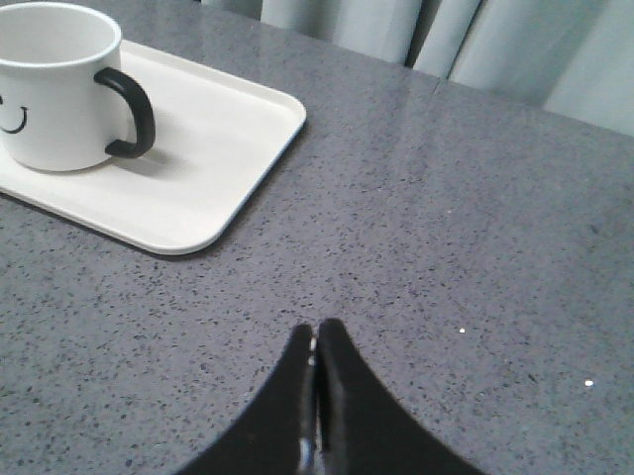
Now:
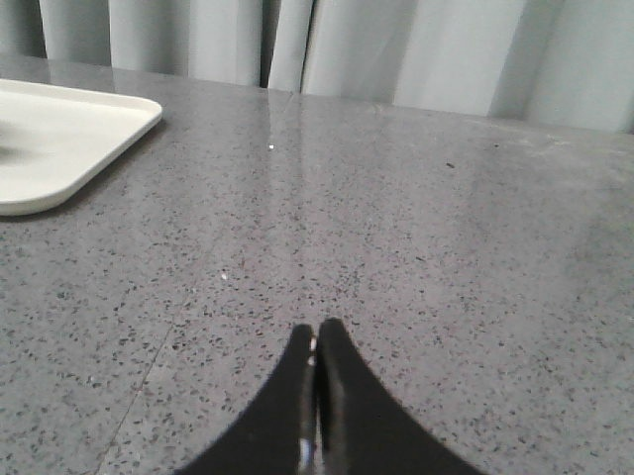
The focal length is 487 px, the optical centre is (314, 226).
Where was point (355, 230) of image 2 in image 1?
[471, 321]
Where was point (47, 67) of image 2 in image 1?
[200, 19]
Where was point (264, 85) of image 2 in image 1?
[410, 63]
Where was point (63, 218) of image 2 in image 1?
[209, 260]
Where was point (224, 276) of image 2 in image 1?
hidden
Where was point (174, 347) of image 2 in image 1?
hidden
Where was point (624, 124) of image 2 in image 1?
out of view
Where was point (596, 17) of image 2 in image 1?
out of view
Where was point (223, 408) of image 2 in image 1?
out of view
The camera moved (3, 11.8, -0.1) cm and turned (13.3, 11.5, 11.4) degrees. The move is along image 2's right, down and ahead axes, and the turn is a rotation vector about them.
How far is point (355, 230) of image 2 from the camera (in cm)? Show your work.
Same point in image 1: (471, 321)
Lens distortion: small
With the camera's turn undone = (471, 321) rotated by (-13.3, -11.5, -11.4) degrees = (402, 413)
Disparity in y = 413 − 230 = 183 px
Pixels from centre = 413 − 226 = 187 px
Depth = (focal length × move down − pixels from centre × move ahead) ÷ disparity = (487 × 11.8 − 187 × (-0.1)) ÷ 183 = (5746.6 − (-18.7)) ÷ 183 = 5765.3 ÷ 183 = 31.5 cm
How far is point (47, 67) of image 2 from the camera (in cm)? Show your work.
Same point in image 1: (200, 19)
Lens distortion: small
With the camera's turn undone = (200, 19) rotated by (-13.3, -11.5, -11.4) degrees = (73, 168)
Disparity in y = 168 − 67 = 101 px
Pixels from centre = 168 − 226 = -58 px
Depth = (focal length × move down − pixels from centre × move ahead) ÷ disparity = (487 × 11.8 − (-58) × (-0.1)) ÷ 101 = (5746.6 − 5.8) ÷ 101 = 5740.8 ÷ 101 = 56.8 cm
